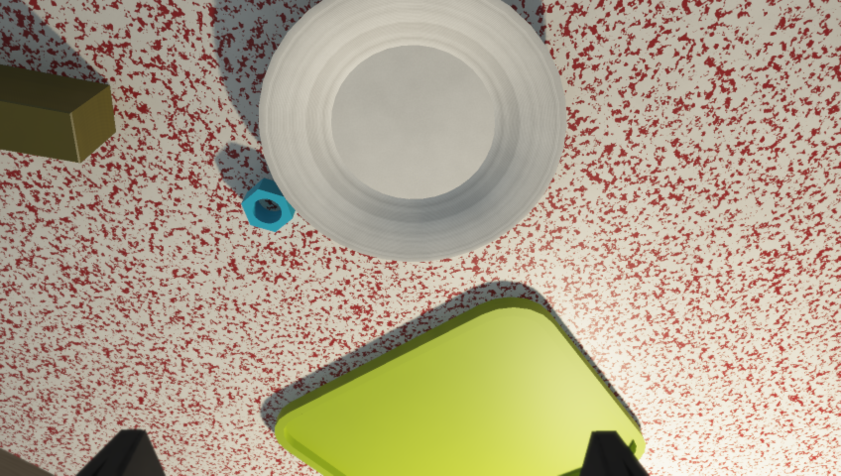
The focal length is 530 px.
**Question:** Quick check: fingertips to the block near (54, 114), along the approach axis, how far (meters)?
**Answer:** I'd say 0.173 meters.

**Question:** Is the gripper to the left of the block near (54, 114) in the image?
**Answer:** No

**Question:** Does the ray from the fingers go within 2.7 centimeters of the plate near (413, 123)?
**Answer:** Yes

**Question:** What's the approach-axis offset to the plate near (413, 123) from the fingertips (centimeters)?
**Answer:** The plate near (413, 123): 20.9 centimeters.

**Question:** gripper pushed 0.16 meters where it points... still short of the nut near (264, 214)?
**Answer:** Yes

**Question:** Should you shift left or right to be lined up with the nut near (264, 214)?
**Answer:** Going by the photo, left.

